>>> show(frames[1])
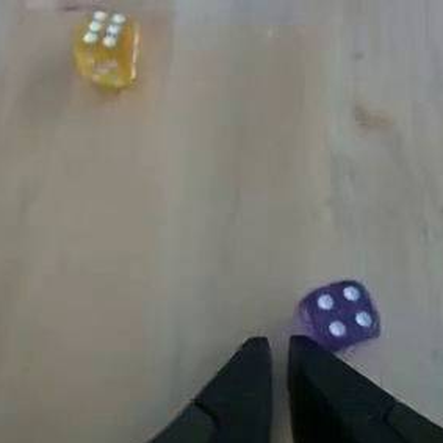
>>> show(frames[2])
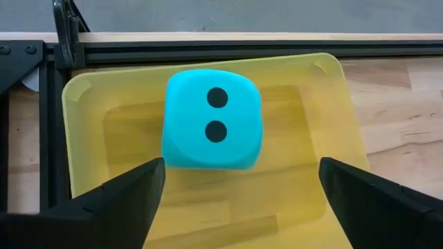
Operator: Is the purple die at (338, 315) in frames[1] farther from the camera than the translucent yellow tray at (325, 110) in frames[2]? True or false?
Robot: False.
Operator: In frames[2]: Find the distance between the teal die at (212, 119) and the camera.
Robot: 172 millimetres.
